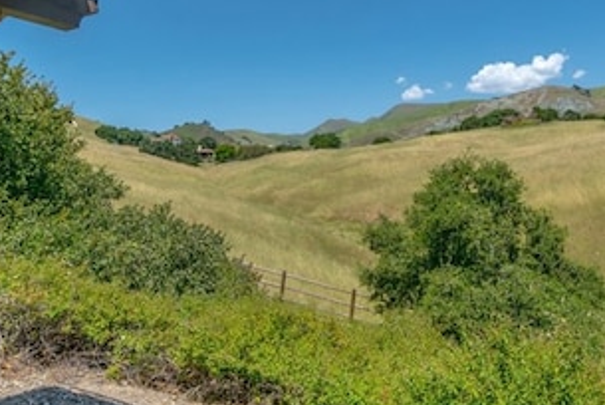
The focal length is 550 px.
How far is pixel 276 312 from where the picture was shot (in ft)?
16.6

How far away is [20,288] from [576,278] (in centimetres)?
1332

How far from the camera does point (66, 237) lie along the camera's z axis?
7323 mm

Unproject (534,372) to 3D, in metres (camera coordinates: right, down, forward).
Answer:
(1.45, 1.07, 3.30)

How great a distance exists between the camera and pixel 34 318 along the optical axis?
4745 mm

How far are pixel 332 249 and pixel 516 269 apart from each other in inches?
426

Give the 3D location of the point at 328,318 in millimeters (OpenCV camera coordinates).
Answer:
(287, 1248, 5718)

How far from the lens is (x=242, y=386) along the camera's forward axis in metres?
4.27

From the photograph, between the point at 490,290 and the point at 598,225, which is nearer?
the point at 490,290

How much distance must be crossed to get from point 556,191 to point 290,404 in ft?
88.3

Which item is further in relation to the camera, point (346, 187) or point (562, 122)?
point (562, 122)

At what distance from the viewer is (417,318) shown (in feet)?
36.1

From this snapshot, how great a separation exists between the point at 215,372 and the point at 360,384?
1247 millimetres

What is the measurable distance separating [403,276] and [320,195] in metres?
17.1

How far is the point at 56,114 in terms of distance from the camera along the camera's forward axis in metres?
10.2

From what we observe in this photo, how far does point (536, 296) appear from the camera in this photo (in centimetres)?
1170

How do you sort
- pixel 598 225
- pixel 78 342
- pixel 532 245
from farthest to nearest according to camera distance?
1. pixel 598 225
2. pixel 532 245
3. pixel 78 342

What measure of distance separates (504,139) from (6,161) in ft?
125

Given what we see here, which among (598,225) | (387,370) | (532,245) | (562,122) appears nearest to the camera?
(387,370)

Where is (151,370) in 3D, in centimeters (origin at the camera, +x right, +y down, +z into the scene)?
(-125, 142, 454)

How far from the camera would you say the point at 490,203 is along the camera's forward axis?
1478cm

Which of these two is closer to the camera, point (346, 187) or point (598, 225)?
point (598, 225)

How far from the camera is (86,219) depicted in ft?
29.3
